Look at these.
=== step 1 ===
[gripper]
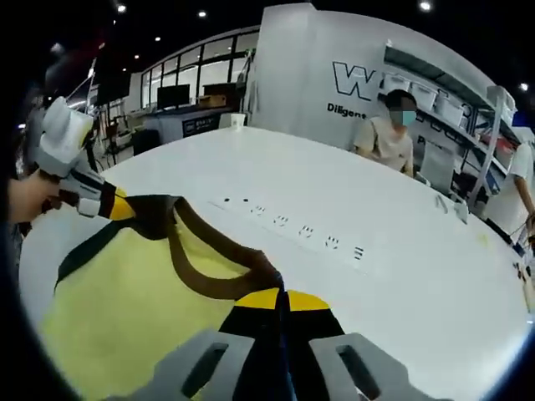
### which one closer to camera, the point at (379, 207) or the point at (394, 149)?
point at (379, 207)

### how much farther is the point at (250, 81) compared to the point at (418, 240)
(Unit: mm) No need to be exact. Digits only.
1606

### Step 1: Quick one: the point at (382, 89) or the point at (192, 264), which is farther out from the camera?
point at (382, 89)

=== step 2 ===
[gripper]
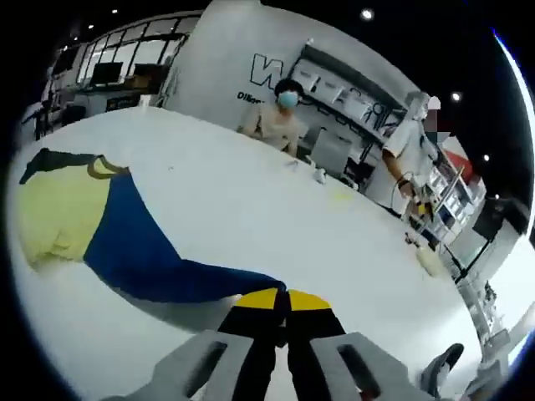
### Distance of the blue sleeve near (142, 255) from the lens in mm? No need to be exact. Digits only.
175

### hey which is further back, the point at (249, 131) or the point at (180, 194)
point at (249, 131)

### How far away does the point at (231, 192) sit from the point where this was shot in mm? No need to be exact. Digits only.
396

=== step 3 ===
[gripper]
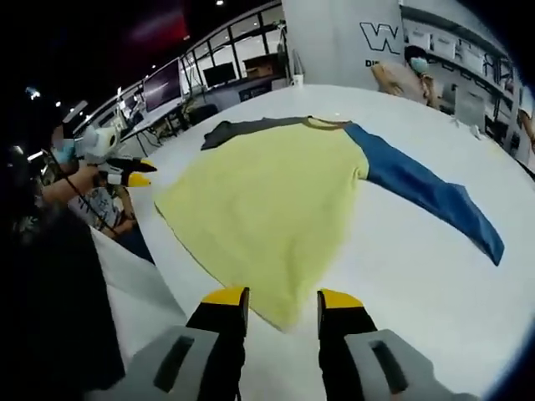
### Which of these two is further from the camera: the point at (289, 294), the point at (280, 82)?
point at (280, 82)

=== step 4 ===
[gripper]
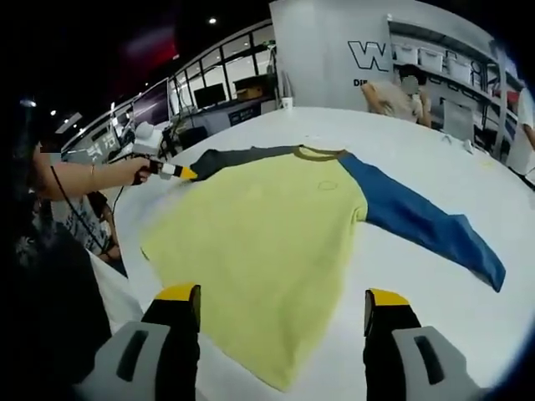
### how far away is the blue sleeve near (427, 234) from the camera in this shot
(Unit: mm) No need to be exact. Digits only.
185

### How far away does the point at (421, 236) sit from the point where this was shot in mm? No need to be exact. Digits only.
187

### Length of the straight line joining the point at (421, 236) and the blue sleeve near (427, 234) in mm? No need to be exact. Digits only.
13

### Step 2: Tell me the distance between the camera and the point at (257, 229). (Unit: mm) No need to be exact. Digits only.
337

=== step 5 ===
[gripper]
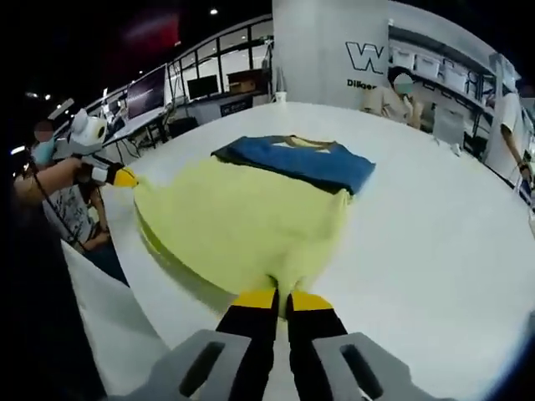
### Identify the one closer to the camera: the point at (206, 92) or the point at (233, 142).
point at (233, 142)

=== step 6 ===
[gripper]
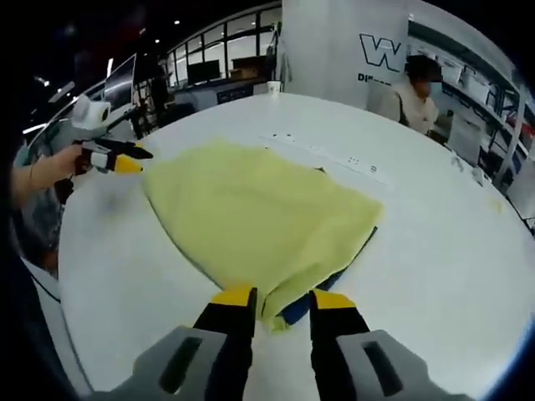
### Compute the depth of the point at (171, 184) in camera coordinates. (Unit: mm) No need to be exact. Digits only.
253

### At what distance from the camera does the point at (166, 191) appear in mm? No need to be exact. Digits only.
243

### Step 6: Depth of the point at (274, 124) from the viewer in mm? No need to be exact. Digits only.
451

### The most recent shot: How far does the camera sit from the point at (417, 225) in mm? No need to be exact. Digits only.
201

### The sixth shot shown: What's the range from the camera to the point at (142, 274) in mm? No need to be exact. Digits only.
151

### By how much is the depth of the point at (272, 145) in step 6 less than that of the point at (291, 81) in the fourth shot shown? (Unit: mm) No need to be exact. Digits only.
1786

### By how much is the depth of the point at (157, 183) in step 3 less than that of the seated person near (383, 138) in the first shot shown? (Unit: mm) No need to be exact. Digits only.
512

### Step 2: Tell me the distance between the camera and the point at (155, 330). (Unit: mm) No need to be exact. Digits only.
121

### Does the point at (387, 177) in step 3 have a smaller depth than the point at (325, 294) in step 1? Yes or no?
No.

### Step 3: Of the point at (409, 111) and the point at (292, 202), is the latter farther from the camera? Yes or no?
No.

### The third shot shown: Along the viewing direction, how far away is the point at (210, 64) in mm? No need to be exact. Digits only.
3529

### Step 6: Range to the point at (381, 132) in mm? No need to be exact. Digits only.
465

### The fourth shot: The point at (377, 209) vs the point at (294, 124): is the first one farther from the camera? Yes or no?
No.

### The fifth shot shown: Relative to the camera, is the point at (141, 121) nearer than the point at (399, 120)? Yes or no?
Yes.

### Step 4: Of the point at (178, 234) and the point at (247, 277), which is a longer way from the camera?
point at (178, 234)

